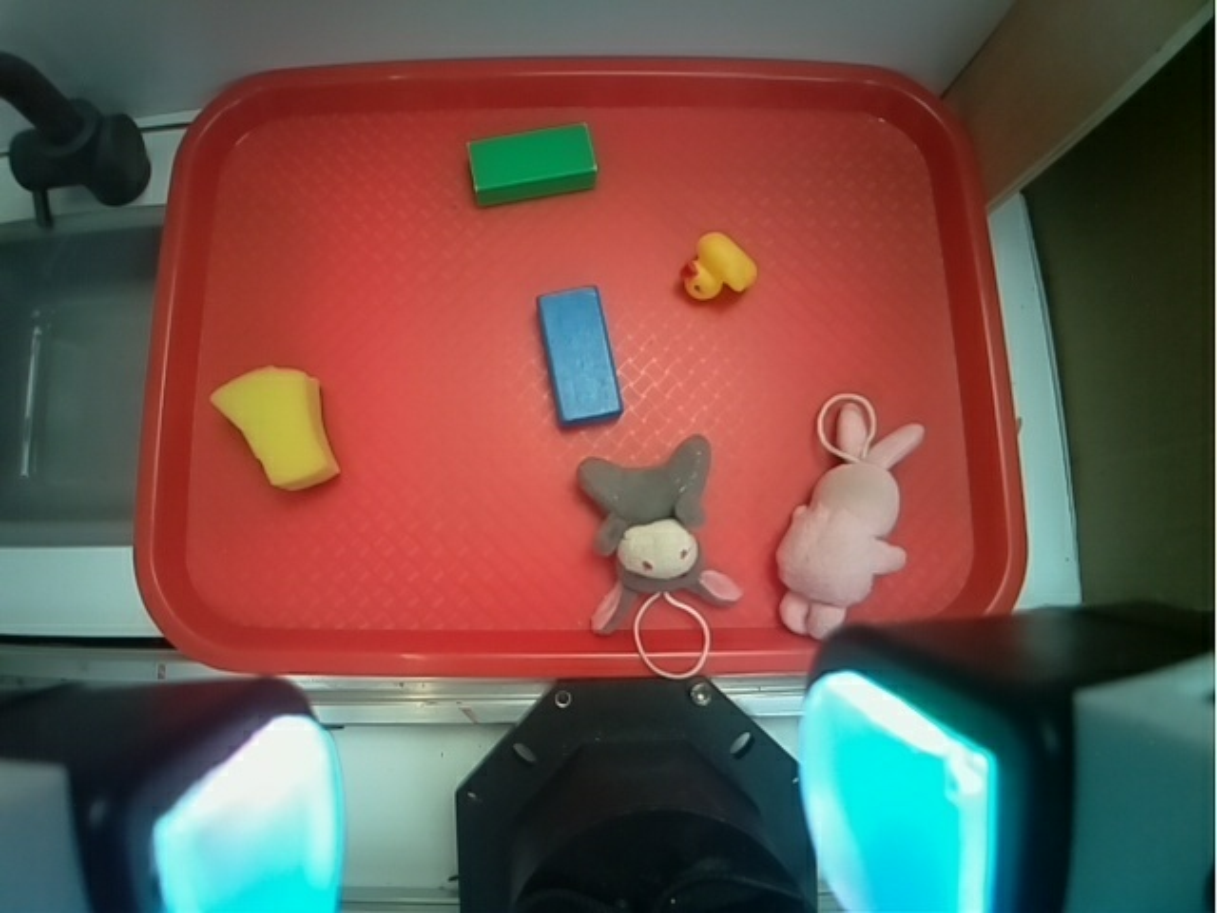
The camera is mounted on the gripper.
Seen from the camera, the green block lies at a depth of 12.7 in.
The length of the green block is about 2.6 in.
